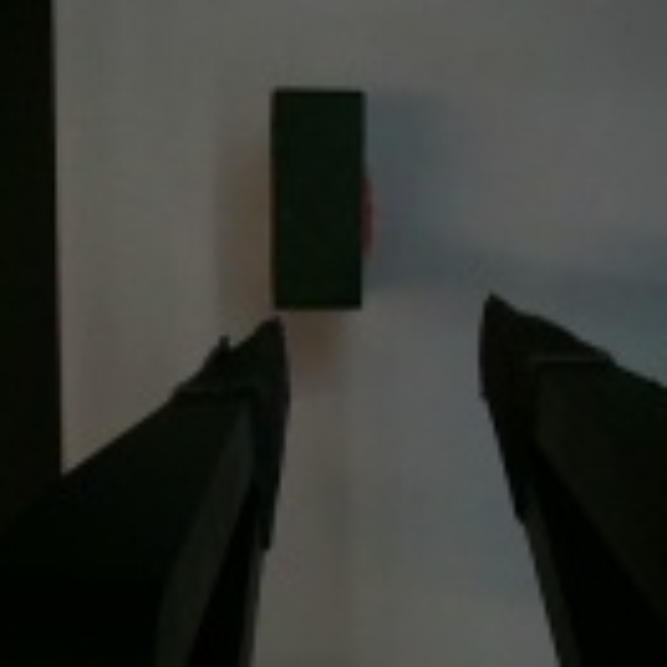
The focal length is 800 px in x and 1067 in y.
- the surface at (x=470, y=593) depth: 0.21 metres
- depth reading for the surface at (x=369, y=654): 0.21 metres
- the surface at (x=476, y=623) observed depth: 0.21 metres
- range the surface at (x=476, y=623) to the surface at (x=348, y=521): 0.04 metres
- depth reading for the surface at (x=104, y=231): 0.21 metres
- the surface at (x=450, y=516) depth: 0.21 metres
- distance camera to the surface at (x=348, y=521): 0.21 metres
